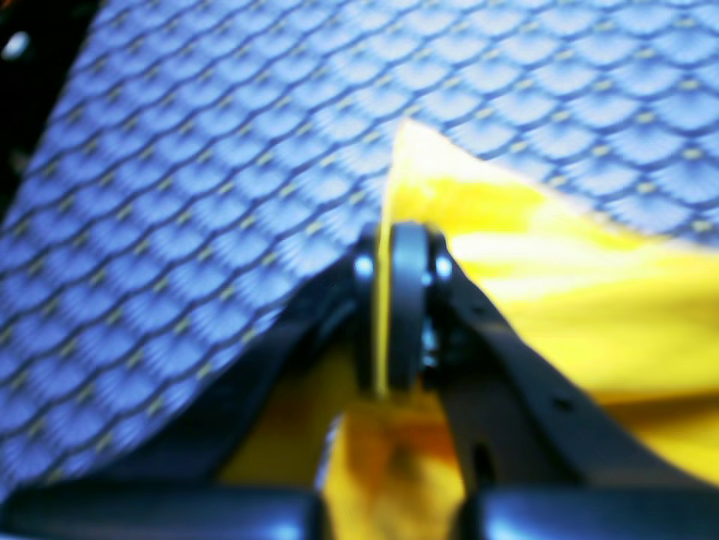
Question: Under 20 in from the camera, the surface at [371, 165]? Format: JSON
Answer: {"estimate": true}

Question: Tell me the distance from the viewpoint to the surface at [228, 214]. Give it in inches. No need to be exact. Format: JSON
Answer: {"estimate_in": 9}

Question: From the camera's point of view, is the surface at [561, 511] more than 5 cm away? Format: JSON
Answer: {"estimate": false}

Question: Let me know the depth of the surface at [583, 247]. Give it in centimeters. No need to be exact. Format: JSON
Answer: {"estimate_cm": 17}

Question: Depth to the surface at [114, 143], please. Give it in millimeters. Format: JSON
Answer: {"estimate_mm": 264}

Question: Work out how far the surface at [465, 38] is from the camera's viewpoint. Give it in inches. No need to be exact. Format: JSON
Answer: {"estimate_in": 9}

